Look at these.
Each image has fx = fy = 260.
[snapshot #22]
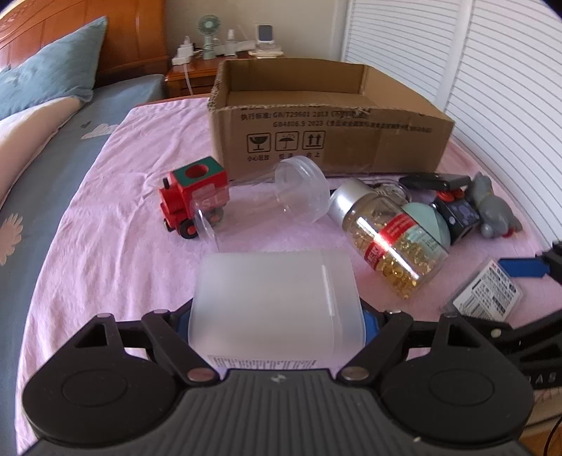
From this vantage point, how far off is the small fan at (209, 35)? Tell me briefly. About 793 millimetres.
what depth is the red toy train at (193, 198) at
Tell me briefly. Maybe 169 millimetres.
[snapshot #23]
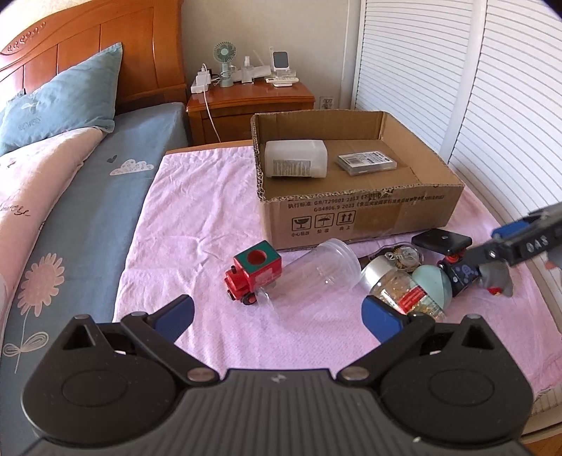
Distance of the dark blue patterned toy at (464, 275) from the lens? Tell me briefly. 230 millimetres.
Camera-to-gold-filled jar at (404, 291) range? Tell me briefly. 206 millimetres or so.
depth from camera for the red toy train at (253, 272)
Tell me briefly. I'd estimate 217 millimetres.
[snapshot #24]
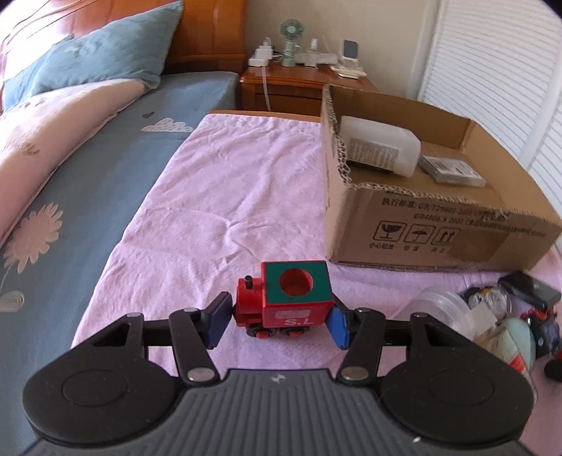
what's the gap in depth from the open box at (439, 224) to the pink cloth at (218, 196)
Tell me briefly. By about 88 millimetres.
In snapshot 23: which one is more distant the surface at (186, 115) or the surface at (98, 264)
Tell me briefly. Looks like the surface at (186, 115).
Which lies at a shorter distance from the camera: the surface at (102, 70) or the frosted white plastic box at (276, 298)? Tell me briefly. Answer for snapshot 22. Should be the frosted white plastic box at (276, 298).
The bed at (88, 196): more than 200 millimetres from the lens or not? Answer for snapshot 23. yes
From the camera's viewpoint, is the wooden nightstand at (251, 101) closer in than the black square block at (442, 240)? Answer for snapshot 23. no
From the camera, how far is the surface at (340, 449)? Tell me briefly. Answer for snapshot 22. It's roughly 36 millimetres from the lens.
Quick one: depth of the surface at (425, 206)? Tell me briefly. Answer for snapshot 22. Roughly 201 millimetres from the viewpoint.
